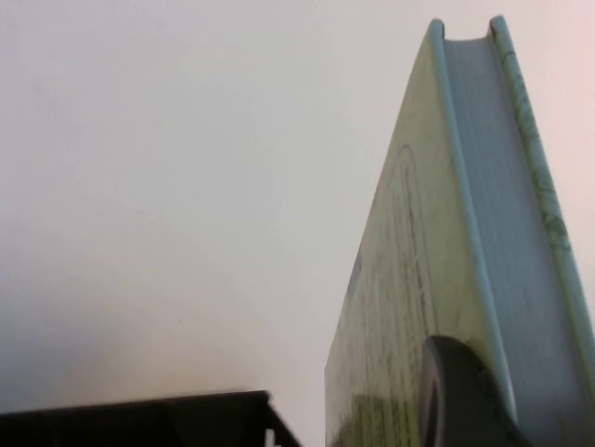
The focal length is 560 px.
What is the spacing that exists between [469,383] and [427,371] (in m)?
0.018

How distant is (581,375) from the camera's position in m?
0.091

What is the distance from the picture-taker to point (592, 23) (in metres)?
0.413

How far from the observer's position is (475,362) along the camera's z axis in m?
0.096

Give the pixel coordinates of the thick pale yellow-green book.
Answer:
(437, 280)

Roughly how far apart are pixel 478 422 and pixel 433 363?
22mm

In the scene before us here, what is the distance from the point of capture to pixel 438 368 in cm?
9.5

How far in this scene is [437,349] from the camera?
0.101m

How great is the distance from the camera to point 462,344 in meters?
0.104

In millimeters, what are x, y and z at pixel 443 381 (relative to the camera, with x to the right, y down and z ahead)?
(24, 24, 89)

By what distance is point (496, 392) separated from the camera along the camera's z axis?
0.088 meters

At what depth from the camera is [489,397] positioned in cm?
8.5

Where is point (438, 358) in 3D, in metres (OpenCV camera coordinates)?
(0.025, 0.022, 0.098)
